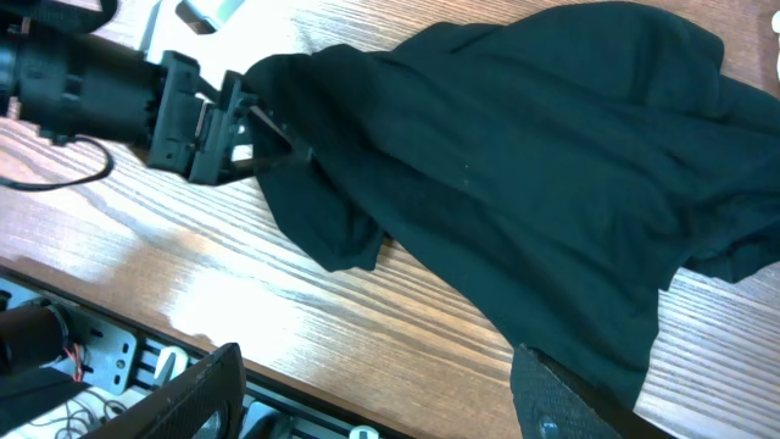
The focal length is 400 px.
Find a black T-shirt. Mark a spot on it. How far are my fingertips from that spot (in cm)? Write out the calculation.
Where the fingertips would meet: at (385, 363), depth ≈ 9.5 cm
Black T-shirt: at (524, 146), depth ≈ 30.6 cm
Ahead = object depth − fingertip depth = 30.6 − 9.5 = 21.1 cm
Right of the fingertips ≈ 10.8 cm
Down from the fingertips ≈ -9.0 cm
Straight-line distance = √(ahead² + right² + down²) = √(21.1² + 10.8² + (-9.0)²) = 25.4 cm
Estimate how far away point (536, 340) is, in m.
0.332
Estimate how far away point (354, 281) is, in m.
0.376
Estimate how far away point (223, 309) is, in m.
0.398
